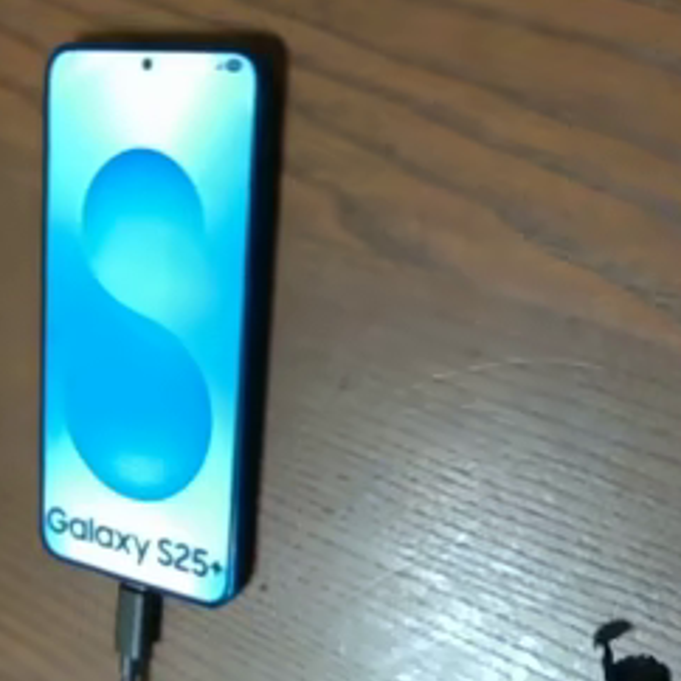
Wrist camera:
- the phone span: 16 cm
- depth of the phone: 25 cm
